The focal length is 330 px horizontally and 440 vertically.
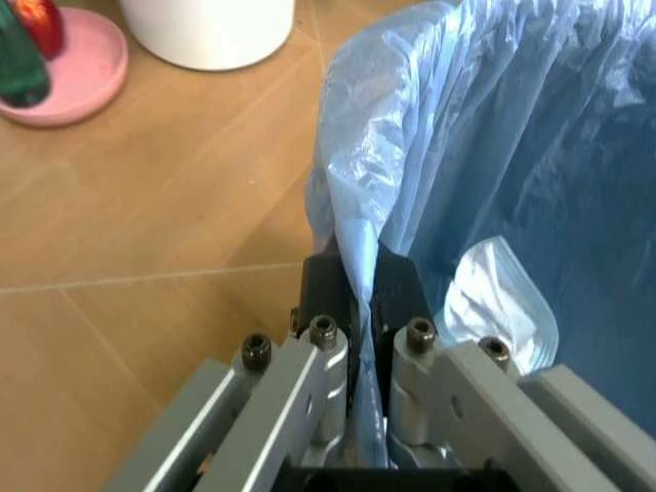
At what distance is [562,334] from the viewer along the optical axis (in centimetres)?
22.4

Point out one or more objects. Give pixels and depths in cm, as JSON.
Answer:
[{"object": "light-blue bag", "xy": [492, 132], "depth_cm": 18.0}]

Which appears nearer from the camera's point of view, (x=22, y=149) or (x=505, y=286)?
(x=505, y=286)

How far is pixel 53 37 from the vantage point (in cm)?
54.7

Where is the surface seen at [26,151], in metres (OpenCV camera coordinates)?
(-0.452, -0.111, 0.500)

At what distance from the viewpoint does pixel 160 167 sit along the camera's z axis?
52.6cm

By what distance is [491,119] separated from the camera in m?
0.18

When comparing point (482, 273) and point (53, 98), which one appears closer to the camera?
point (482, 273)

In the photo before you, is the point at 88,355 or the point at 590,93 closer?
the point at 590,93

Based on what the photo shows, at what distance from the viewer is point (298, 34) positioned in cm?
71.9

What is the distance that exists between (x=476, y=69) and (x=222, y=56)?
0.56 m

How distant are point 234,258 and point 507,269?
36.0 centimetres

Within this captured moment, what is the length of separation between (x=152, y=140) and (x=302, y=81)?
0.29 meters

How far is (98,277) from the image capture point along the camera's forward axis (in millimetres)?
439

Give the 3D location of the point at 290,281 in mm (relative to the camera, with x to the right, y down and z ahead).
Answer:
(-50, 35, 479)

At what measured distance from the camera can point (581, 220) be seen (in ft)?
0.64

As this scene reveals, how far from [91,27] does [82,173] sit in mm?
246

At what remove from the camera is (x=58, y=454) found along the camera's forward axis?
356 mm
